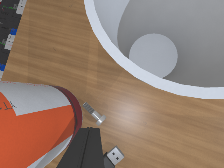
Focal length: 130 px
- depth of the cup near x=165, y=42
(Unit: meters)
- ~0.121 m
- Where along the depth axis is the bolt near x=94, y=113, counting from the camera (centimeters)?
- ~12.2 cm
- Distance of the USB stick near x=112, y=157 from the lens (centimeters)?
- ~11.8 cm
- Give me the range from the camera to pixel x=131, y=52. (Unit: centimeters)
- ~12.5 cm
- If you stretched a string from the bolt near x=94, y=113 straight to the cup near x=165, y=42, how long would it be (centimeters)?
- ~9.5 cm
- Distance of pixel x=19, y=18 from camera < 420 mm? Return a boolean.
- false
